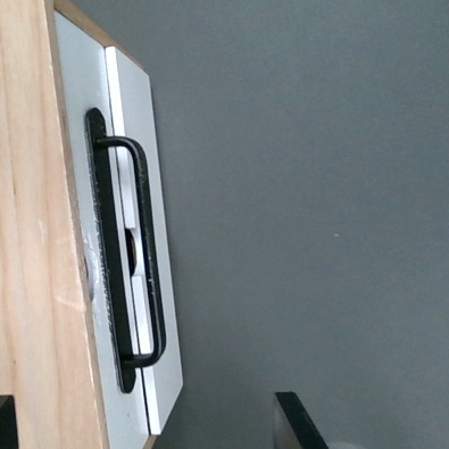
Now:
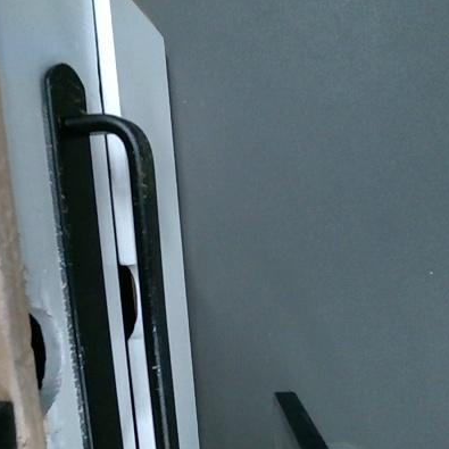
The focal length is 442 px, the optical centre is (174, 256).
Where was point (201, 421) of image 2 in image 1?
[183, 351]
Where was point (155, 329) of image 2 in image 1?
[149, 257]
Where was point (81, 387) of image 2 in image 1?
[108, 293]
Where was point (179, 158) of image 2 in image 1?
[161, 160]
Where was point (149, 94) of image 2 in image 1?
[140, 117]
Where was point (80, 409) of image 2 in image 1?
[107, 307]
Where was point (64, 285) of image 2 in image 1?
[97, 233]
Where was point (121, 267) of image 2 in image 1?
[126, 230]
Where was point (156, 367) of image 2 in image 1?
[151, 280]
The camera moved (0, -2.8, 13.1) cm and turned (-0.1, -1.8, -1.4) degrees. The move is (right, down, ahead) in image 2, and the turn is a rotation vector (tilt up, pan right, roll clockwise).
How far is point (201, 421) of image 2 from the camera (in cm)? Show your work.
In image 1: (183, 351)
Lens distortion: small
With the camera's turn undone = (183, 351) rotated by (0.1, 1.8, 1.4) degrees = (195, 351)
Parallax in y = 351 - 421 = -70 px
Pixels from centre = 351 - 256 = 95 px
Depth = (focal length * move down - pixels from centre * move ahead) / parallax = (442 * (-2.8) - 95 * 13.1) / (-70) = (-1237.6 - 1244.5) / (-70) = -2482.1 / (-70) = 35.5 cm
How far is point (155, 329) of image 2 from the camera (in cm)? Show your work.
In image 1: (149, 257)
Lens distortion: small
With the camera's turn undone = (149, 257) rotated by (0.1, 1.8, 1.4) degrees = (163, 256)
Parallax in y = 256 - 329 = -73 px
Pixels from centre = 256 - 256 = 0 px
Depth = (focal length * move down - pixels from centre * move ahead) / parallax = (442 * (-2.8) - 0 * 13.1) / (-73) = (-1237.6 - 0) / (-73) = -1237.6 / (-73) = 17.0 cm
